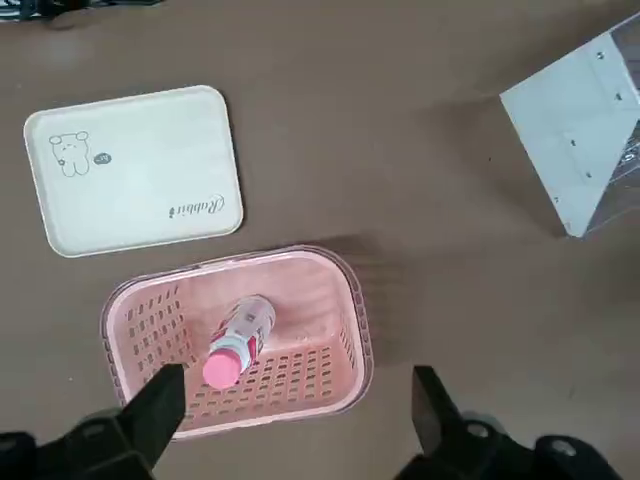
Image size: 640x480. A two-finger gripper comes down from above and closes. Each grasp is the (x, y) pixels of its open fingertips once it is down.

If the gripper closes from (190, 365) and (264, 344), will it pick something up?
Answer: Yes

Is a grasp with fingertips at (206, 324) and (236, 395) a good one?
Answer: Yes

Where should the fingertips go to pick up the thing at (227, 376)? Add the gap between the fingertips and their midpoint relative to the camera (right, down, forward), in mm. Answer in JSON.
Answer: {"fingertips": [[197, 371], [261, 351]], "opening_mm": 77, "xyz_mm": [-104, 131, 436]}

